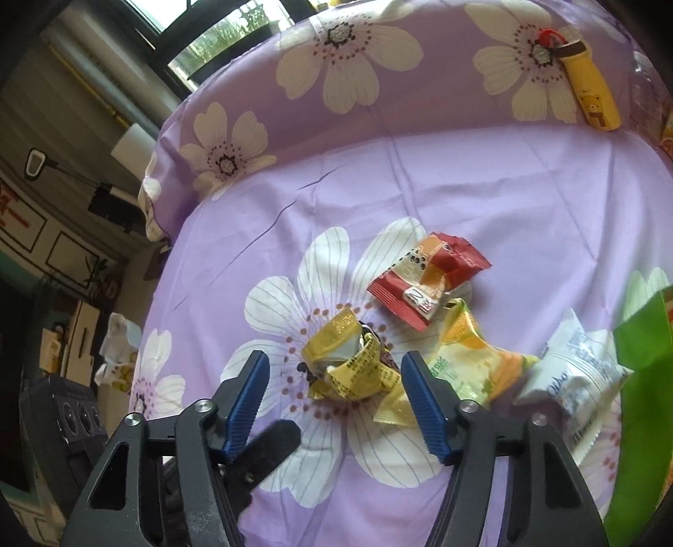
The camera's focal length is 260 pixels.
**Question:** How distant is the yellow-green packet near column 475, row 358 from the red packet near column 428, row 282?
A) 7.0 cm
B) 15.3 cm
**Answer:** A)

**Question:** how far apart the bed near column 525, row 189 and pixel column 411, row 346
A) 28.4 cm
B) 18.8 cm
C) 42.9 cm
**Answer:** B)

**Question:** How much is the distance from pixel column 353, row 484 to pixel column 239, row 275?
A) 24.8 cm
B) 13.4 cm
**Answer:** A)

**Question:** Find the distance between the crumpled gold wrapper near column 348, row 366 and the camera.
A) 6.7 cm
B) 66.0 cm
C) 30.9 cm
D) 14.4 cm
**Answer:** D)

**Question:** Quick one: depth of the red packet near column 428, row 282?
A) 9.8 cm
B) 18.4 cm
C) 5.2 cm
**Answer:** B)

**Question:** In this picture, how far from the camera is the bed near column 525, row 189?
A) 13.2 cm
B) 18.7 cm
**Answer:** B)

**Question:** Range to pixel column 515, row 154?
A) 5.8 cm
B) 20.7 cm
C) 10.9 cm
**Answer:** B)

